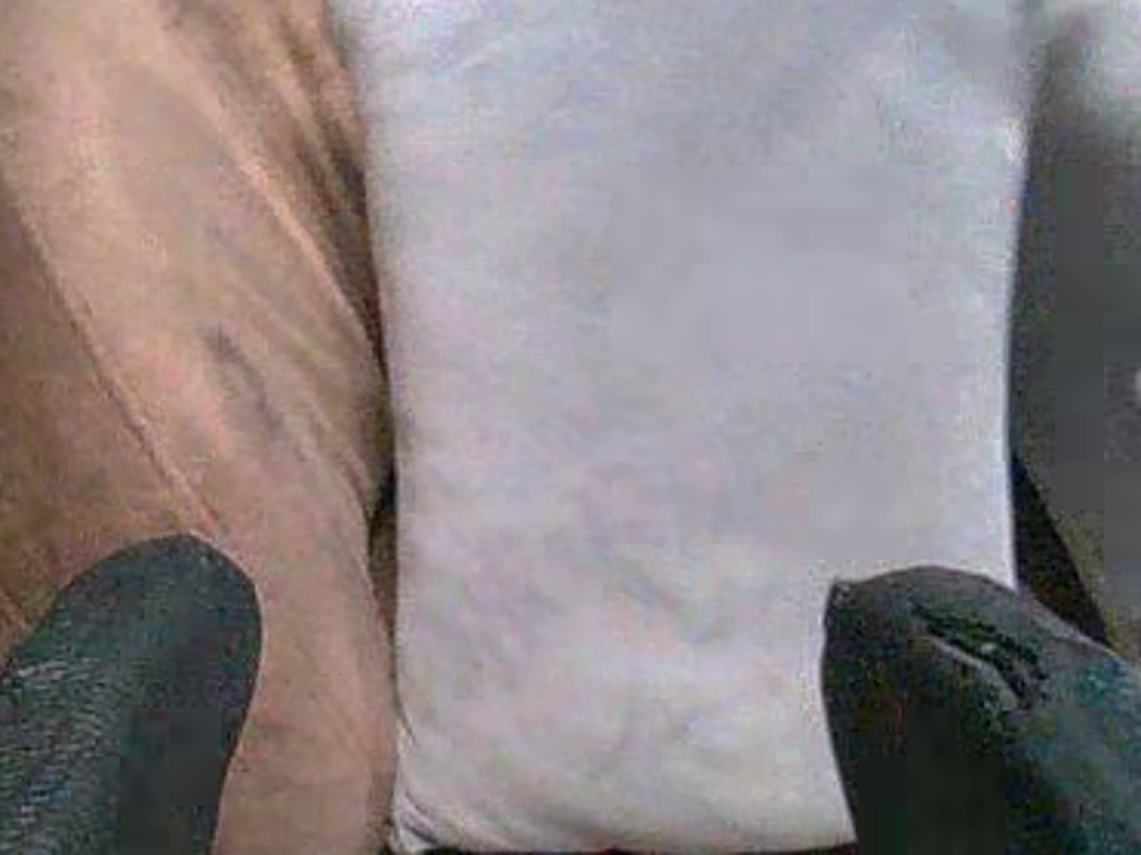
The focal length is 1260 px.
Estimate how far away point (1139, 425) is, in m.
0.483
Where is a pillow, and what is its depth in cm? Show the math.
Location: (678, 32)
Edge pixels: (385, 313), (1004, 313)
Size in the image = 1004 − 385 = 619 px
Real size ≈ 22.6 cm
Depth = focal length × real size ÷ size in the image = 1260 × 22.6 ÷ 619 = 46.0 cm
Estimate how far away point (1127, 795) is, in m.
0.068
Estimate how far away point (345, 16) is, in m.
0.472
